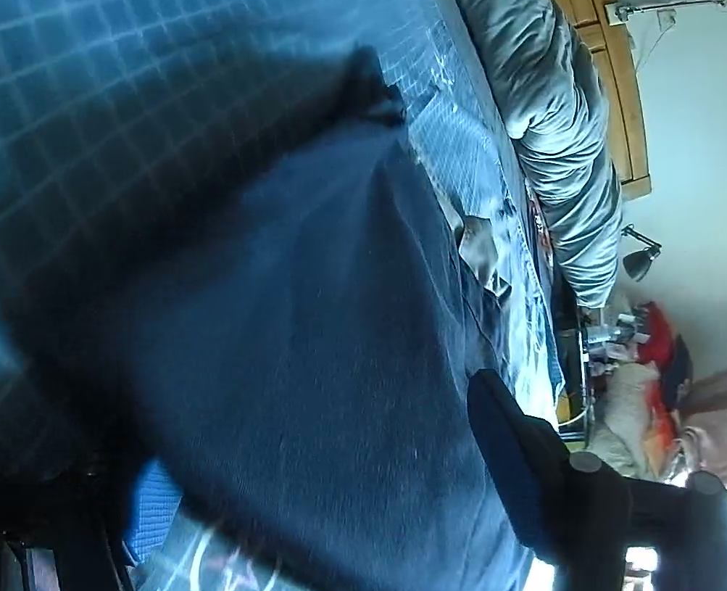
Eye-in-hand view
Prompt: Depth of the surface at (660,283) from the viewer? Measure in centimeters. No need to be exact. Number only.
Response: 198

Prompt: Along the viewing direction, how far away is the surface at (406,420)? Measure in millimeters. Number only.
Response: 184

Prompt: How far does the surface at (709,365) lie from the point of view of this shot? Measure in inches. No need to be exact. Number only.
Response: 86

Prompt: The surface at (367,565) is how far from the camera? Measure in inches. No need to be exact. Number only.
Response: 6

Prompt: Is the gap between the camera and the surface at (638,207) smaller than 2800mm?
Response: Yes.

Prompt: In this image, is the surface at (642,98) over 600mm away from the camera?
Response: Yes.

